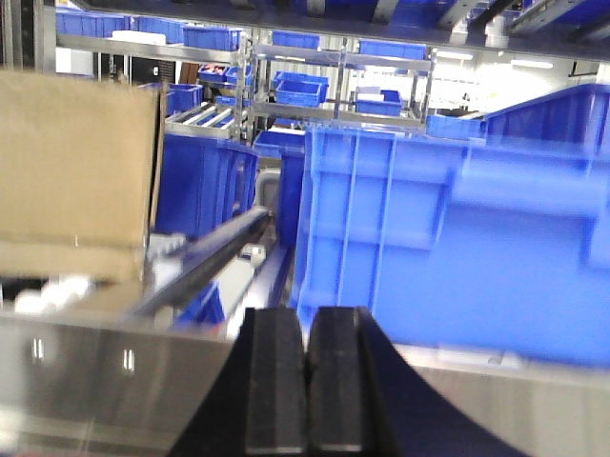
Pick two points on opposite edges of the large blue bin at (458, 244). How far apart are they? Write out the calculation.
True span ≈ 15.4 cm
Endpoints: (447, 344), (470, 143)
Span in the image = √((470 - 447)² + (344 - 143)²) = 202 px
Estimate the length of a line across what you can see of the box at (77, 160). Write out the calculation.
True span ≈ 18.1 cm
Endpoints: (73, 272), (80, 79)
Span in the image = √((80 - 73)² + (272 - 79)²) = 193 px
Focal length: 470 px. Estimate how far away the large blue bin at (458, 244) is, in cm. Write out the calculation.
Depth = focal length × true span / span in the image = 470 × 15.4 / 202 = 35.8 cm
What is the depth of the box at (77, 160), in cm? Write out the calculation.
Depth = focal length × true span / span in the image = 470 × 18.1 / 193 = 44.1 cm
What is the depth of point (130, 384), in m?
0.295
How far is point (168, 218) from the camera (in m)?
0.785
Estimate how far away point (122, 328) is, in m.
0.290
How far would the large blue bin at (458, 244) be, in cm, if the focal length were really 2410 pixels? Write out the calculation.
Depth = focal length × true span / span in the image = 2410 × 15.4 / 202 = 183.7 cm
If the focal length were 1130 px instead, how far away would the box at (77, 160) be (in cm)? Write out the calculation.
Depth = focal length × true span / span in the image = 1130 × 18.1 / 193 = 106.0 cm
